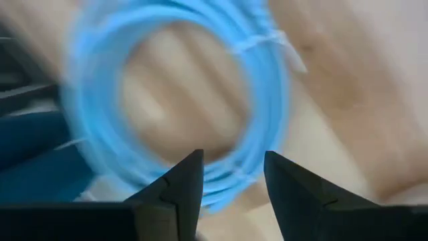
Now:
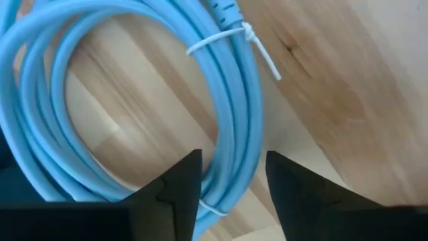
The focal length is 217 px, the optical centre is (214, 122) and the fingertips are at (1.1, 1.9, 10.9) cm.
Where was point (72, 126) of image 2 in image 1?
[128, 115]
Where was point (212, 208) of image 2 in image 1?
[246, 175]
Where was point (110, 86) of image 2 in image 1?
[160, 81]
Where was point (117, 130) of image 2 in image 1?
[163, 117]
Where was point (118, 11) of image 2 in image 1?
[174, 19]
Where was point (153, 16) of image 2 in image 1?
[201, 23]
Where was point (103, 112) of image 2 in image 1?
[153, 101]
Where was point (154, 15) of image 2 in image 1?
[202, 21]
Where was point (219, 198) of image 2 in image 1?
[252, 167]
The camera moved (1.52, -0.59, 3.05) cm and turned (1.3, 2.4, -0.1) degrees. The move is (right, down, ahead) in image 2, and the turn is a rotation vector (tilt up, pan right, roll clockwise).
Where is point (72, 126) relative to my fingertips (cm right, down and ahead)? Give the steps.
Same point in image 1: (128, 115)
Lens distortion: small
With the camera's turn undone = (128, 115) rotated by (-1.3, -2.4, 0.1) degrees = (117, 120)
Disparity in x = 117 - 72 = 45 px
Pixels from centre = 117 - 214 = -97 px
Depth = (focal length * move right - pixels from centre * move ahead) / disparity = (217 * 1.52 - (-97) * 3.05) / 45 = (329.84 - (-295.85)) / 45 = 625.69 / 45 = 13.9 cm
Right of the camera = (x - centre x) * depth / focal length = (72 - 214) * 13.9 / 217 = -9.1 cm
Down from the camera = (y - centre y) * depth / focal length = (126 - 122) * 13.9 / 217 = 0.3 cm
Offset = (right, down, depth) - fingertips = (-9.1, 0.3, 13.9) - (1.1, 1.9, 10.9) = (-10.2, -1.6, 3.0) cm
Between the fingers? no
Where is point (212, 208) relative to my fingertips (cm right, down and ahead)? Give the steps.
Same point in image 1: (246, 175)
Lens distortion: small
With the camera's turn undone = (246, 175) rotated by (-1.3, -2.4, 0.1) degrees = (237, 180)
Disparity in y = 180 - 208 = -28 px
Pixels from centre = 180 - 122 = 58 px
Depth = (focal length * move down - pixels from centre * move ahead) / disparity = (217 * (-0.59) - 58 * 3.05) / (-28) = (-128.03 - 176.9) / (-28) = -304.93 / (-28) = 10.9 cm
Right of the camera = (x - centre x) * depth / focal length = (212 - 214) * 10.9 / 217 = -0.1 cm
Down from the camera = (y - centre y) * depth / focal length = (208 - 122) * 10.9 / 217 = 4.3 cm
Offset = (right, down, depth) - fingertips = (-0.1, 4.3, 10.9) - (1.1, 1.9, 10.9) = (-1.2, 2.4, 0.0) cm
Between the fingers? no
